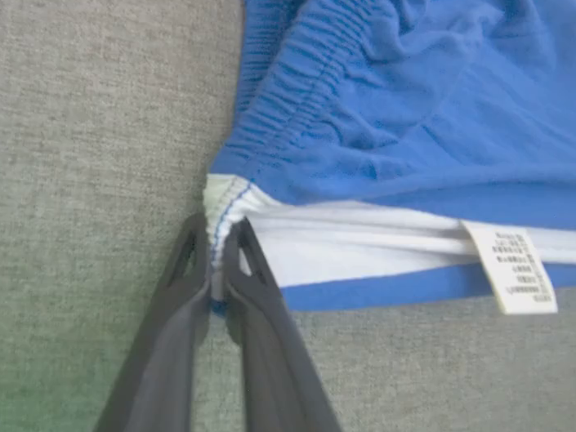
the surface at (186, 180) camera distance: 0.11 m.
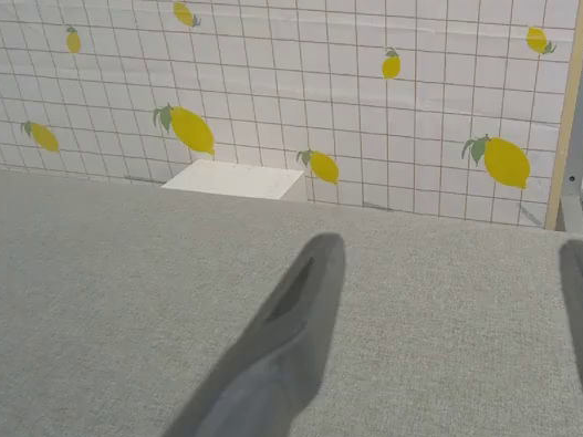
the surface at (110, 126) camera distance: 1.17 m.
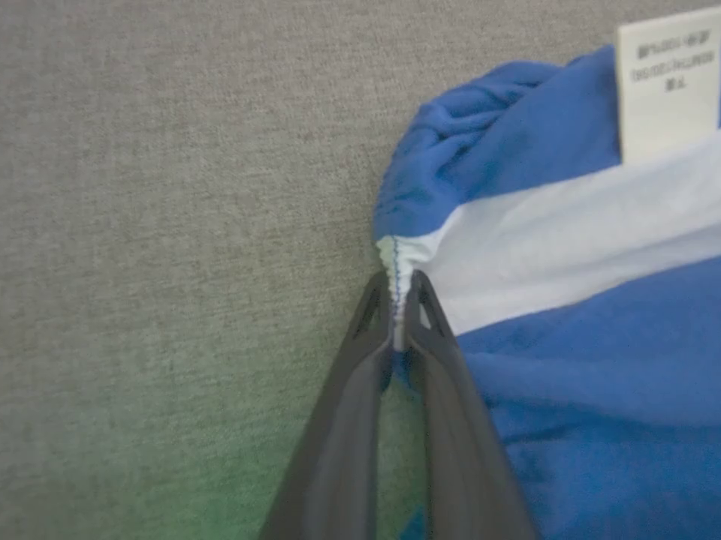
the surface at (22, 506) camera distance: 0.09 m.
